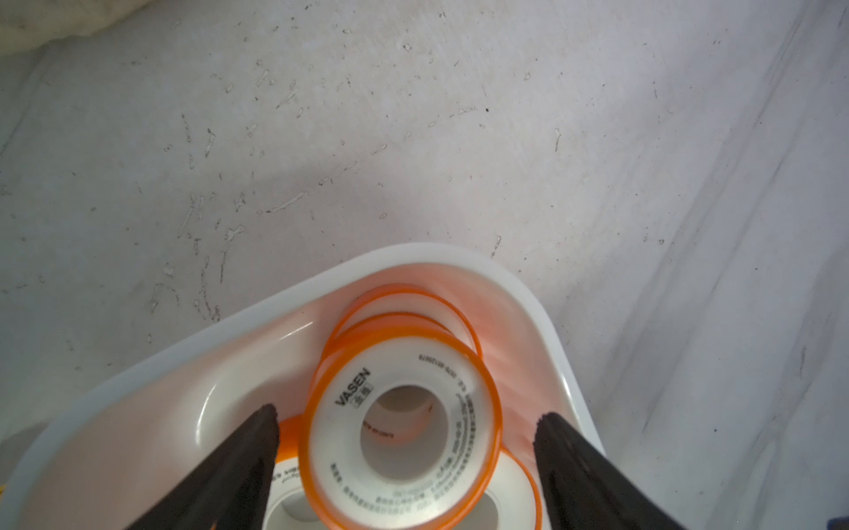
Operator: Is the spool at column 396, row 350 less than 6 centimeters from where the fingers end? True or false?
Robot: true
